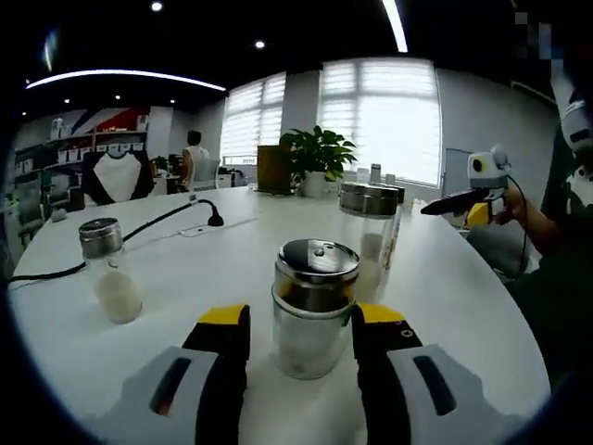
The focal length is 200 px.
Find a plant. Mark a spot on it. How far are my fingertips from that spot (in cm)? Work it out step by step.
Where the fingertips would meet: at (299, 295), depth ~ 12.4 cm
Plant: at (321, 150), depth ~ 87.1 cm
Forward = object depth - fingertip depth = 87.1 - 12.4 = 74.7 cm
Right of the fingertips ~ 9.0 cm
Down from the fingertips ~ -37.7 cm
Total distance = sqrt(forward**2 + right**2 + down**2) = sqrt(74.7**2 + 9.0**2 + (-37.7)**2) = 84.2 cm
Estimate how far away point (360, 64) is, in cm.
200.9
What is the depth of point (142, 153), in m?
0.782
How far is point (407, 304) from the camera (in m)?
0.182
